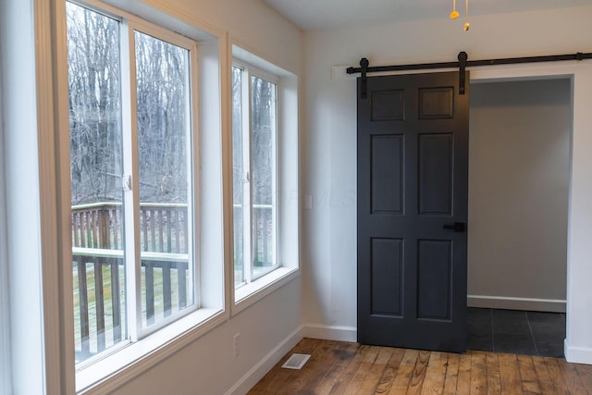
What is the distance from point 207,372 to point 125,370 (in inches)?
28.8

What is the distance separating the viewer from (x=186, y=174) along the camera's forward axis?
2754 mm

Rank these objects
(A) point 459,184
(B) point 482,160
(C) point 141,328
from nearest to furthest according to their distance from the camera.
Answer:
1. (C) point 141,328
2. (A) point 459,184
3. (B) point 482,160

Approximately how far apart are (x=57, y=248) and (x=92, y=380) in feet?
1.81

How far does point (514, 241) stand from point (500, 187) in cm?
56

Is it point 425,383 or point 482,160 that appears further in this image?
point 482,160

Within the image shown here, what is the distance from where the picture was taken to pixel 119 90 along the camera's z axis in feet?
7.30

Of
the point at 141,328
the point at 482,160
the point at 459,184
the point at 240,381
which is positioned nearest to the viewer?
the point at 141,328

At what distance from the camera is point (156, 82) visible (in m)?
2.48

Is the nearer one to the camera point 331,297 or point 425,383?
point 425,383

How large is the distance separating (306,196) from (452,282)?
134cm

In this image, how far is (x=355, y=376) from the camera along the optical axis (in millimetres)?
3383

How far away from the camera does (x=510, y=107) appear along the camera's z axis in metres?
4.85

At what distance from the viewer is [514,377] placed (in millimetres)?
3311

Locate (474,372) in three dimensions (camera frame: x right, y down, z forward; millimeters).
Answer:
(1231, 1202, 3410)

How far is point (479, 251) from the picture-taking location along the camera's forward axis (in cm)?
500

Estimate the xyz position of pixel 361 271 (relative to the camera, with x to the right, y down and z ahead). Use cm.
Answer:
(52, 59, 396)

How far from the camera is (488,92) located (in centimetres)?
489

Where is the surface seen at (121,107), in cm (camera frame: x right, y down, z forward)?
(-79, -40, 223)

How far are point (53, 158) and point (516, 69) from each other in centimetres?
324

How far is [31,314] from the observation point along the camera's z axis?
162 centimetres

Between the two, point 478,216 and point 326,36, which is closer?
point 326,36

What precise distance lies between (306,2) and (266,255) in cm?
188
